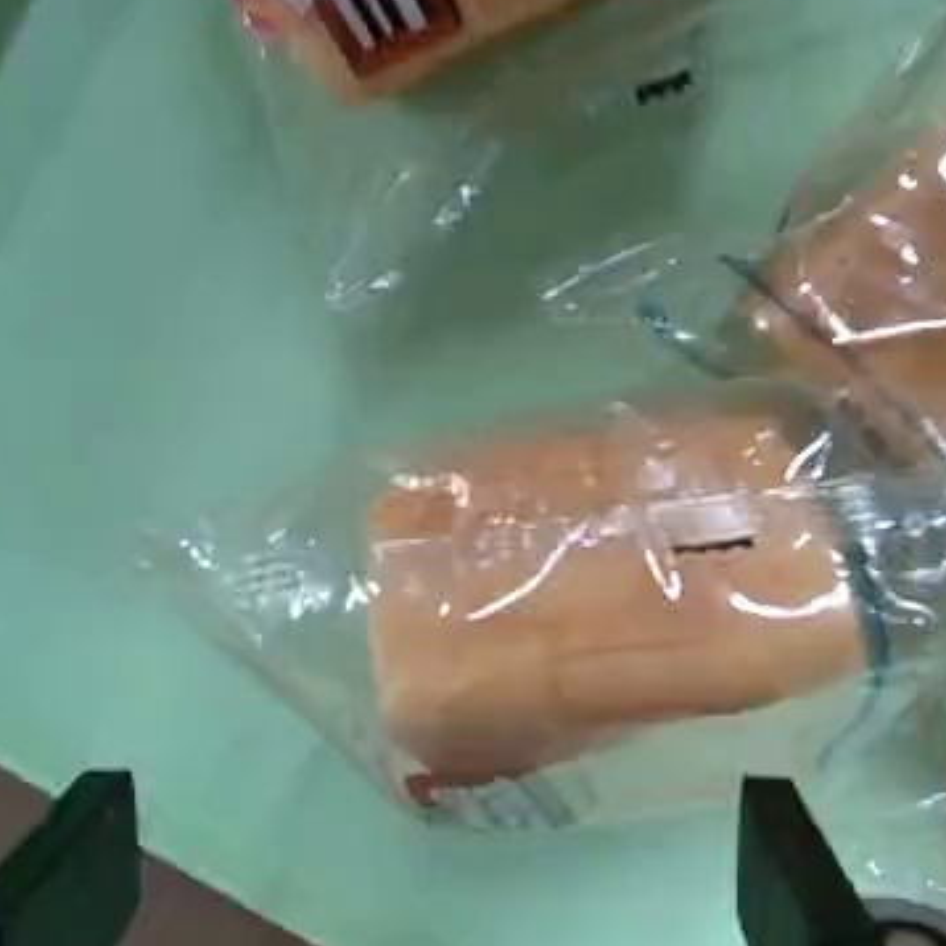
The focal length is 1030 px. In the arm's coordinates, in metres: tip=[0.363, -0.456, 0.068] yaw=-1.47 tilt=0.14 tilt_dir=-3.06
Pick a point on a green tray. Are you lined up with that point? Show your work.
Green tray: pixel (56, 339)
Where the gripper would land: (448, 759)
Gap right in the picture ≈ -0.080 m
Gap up in the picture ≈ 0.059 m
Picture right, in the arm's axes = (cos(yaw), sin(yaw)) = (cos(-1.47), sin(-1.47)) = (0.101, -0.995)
Picture up, in the arm's axes = (-sin(yaw), cos(yaw)) = (0.995, 0.101)
Move = gap right × picture right + gap up × picture up = -0.080 × (0.101, -0.995) + 0.059 × (0.995, 0.101) = (0.051, 0.086) m
Target = tip + move = (0.363, -0.456) + (0.051, 0.086) = (0.414, -0.370) m
Distance to move = √(0.051² + 0.086²) = 0.100 m
Lined up (within 0.02 m)? 0.100 ≥ 0.02, so no
